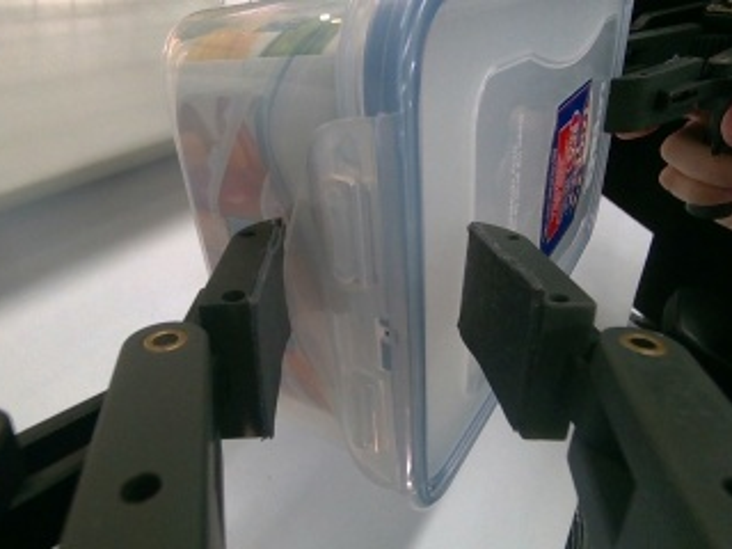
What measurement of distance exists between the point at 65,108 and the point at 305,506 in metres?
0.243

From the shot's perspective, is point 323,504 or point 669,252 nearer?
point 323,504

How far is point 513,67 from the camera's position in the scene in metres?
0.143

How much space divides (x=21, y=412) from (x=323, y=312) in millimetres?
133

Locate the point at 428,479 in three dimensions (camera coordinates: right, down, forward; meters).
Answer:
(0.019, 0.061, 0.149)

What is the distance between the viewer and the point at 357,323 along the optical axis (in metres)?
0.125

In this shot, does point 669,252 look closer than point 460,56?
No

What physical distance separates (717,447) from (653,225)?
53.5 centimetres

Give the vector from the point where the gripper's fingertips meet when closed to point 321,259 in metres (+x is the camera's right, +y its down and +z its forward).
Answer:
(-0.016, -0.010, 0.010)

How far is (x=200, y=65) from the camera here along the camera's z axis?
127mm

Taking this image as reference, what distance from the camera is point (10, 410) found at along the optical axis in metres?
0.176

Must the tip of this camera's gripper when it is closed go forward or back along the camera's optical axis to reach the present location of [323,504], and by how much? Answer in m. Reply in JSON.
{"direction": "forward", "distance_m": 0.097}

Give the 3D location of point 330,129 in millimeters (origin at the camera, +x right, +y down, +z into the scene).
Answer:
(-8, -30, 103)

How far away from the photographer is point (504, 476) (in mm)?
264

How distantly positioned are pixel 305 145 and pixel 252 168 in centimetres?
2.4

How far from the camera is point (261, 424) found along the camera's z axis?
0.083 m

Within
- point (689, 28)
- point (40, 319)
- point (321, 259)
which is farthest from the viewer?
point (689, 28)

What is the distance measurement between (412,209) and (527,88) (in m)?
0.084

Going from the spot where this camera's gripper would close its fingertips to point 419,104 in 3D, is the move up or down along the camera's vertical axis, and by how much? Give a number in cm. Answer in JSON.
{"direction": "up", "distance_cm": 4.0}

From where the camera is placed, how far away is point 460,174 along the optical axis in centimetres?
12.5

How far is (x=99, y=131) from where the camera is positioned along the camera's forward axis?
0.866 feet

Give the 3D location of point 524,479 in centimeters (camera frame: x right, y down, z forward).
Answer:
(8.5, 11.0, 27.0)

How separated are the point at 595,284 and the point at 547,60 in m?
0.295

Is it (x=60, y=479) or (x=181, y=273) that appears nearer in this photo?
(x=60, y=479)

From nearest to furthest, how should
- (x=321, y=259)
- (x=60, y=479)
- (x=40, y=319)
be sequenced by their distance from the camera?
(x=60, y=479) < (x=321, y=259) < (x=40, y=319)

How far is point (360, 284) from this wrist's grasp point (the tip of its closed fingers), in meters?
0.009

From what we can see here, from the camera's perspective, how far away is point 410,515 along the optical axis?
0.739 feet
